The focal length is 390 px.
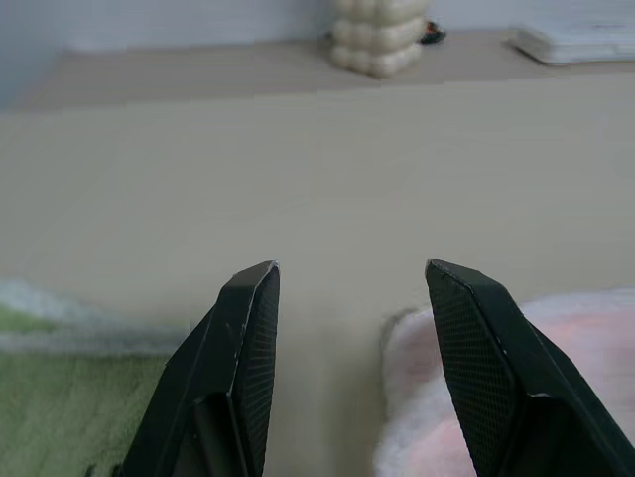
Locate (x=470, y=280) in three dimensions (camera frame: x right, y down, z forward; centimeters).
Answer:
(3.2, 0.8, 8.1)

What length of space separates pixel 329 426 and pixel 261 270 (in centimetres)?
8.0

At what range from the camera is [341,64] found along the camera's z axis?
0.46 meters

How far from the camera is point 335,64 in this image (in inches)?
18.55

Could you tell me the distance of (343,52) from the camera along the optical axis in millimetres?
455

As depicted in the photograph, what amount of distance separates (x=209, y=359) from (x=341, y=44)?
0.46m

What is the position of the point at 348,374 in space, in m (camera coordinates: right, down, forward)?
(0.012, 0.055, 0.161)

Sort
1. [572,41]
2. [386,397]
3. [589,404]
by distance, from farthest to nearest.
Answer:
[572,41] → [386,397] → [589,404]

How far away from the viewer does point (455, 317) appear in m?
0.08

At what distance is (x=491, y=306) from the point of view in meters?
0.07

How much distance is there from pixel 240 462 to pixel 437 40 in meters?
0.58

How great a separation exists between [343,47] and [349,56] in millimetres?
13

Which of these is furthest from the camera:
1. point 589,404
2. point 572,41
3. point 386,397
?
point 572,41

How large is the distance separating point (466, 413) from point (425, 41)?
54.7 cm

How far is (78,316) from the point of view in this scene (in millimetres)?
168

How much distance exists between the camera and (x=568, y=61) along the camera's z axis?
45.5cm

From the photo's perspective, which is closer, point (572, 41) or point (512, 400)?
point (512, 400)

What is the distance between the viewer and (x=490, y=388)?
6.6 centimetres

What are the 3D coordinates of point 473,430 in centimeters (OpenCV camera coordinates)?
(2.9, 3.6, 7.3)

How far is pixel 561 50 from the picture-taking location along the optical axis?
448 mm

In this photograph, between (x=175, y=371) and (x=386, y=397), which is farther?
(x=386, y=397)

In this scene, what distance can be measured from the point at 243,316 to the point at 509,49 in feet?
1.87
